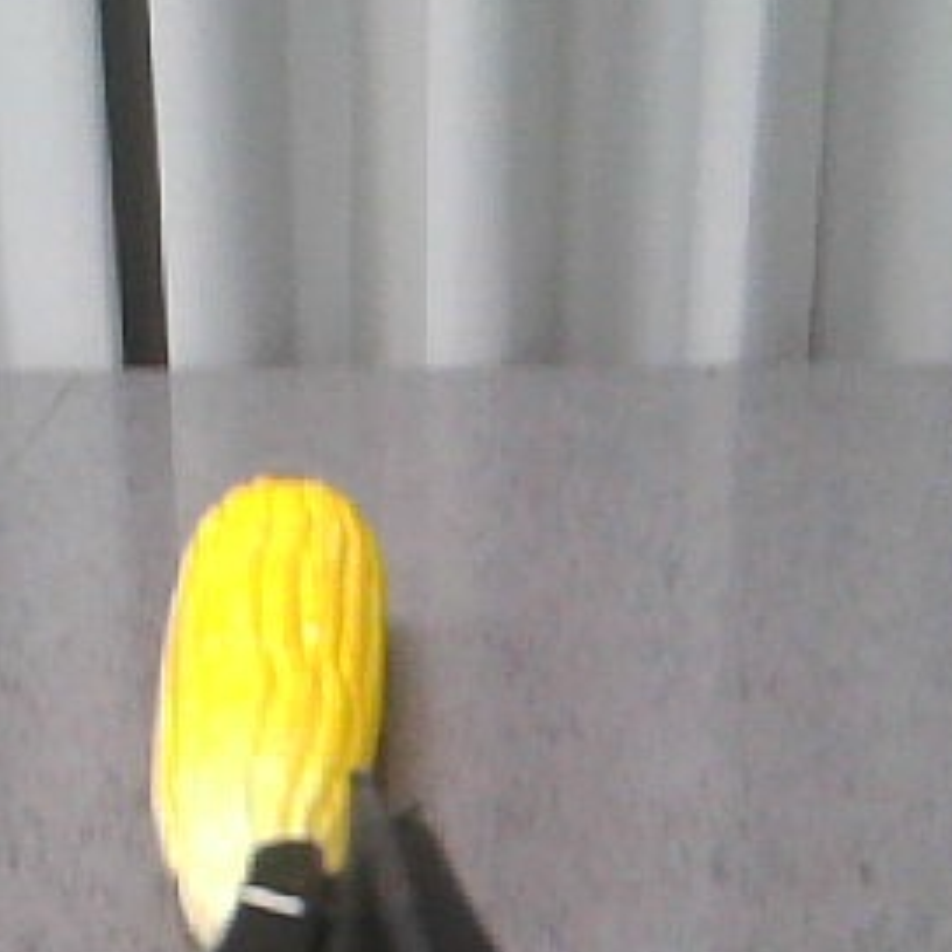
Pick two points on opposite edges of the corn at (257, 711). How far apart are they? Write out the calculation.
Physical span: about 4.5 cm
Endpoints: (158, 702), (378, 722)
Span in pixels = sqrt((378 - 158)^2 + (722 - 702)^2) = 221 px
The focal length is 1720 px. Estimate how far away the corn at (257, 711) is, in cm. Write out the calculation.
Depth = focal length * physical span / span in pixels = 1720 * 4.5 / 221 = 35.0 cm
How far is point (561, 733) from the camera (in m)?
0.413
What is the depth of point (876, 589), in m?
0.496
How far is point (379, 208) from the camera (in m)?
0.747
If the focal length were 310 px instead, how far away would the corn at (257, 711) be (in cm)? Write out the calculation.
Depth = focal length * physical span / span in pixels = 310 * 4.5 / 221 = 6.3 cm
